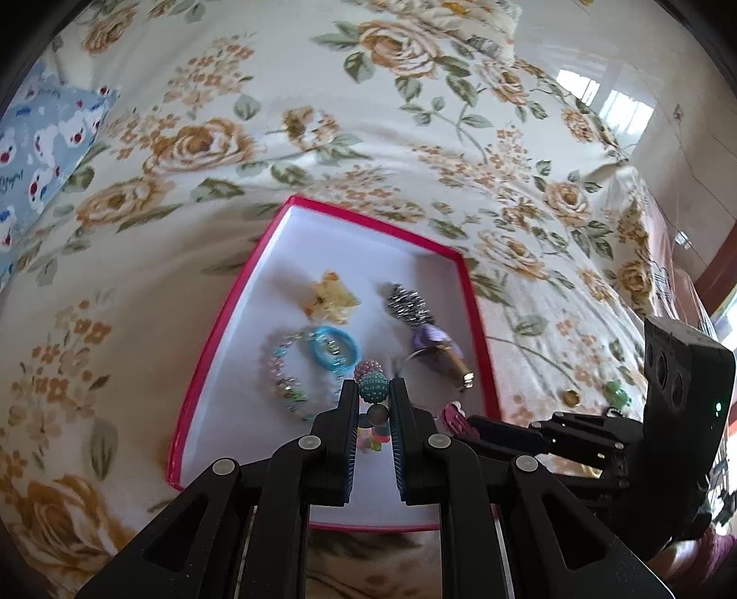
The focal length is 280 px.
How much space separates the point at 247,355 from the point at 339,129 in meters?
0.425

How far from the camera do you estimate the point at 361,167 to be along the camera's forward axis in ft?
1.448

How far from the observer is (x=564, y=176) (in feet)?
1.899

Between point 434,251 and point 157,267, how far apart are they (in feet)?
1.012

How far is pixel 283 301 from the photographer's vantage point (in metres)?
0.227

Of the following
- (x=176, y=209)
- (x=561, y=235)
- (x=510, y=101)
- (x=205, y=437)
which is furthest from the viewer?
(x=561, y=235)

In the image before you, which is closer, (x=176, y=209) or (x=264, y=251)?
(x=264, y=251)

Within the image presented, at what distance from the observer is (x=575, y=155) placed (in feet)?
1.801

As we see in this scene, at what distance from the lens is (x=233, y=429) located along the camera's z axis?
153 mm

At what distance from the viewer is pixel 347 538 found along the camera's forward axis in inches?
5.60

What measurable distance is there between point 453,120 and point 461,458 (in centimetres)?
60.3

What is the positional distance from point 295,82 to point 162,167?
0.833 feet

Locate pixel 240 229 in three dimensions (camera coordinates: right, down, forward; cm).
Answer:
(-14.4, -9.4, 27.4)

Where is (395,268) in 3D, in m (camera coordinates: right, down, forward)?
(0.024, -0.051, 0.303)

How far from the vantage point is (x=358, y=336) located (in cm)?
23.4

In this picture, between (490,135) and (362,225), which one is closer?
(362,225)

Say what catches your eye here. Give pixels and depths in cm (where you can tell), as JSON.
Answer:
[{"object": "yellow clip", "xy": [330, 300], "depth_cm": 21.8}, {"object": "green bead", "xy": [616, 394]}, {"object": "clear bead bracelet", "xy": [281, 373]}, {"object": "gold ring", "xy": [571, 396]}, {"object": "pink-rimmed white box", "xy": [258, 295], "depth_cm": 22.1}, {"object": "colourful bead bracelet", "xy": [371, 383]}]

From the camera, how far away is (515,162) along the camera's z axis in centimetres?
54.0
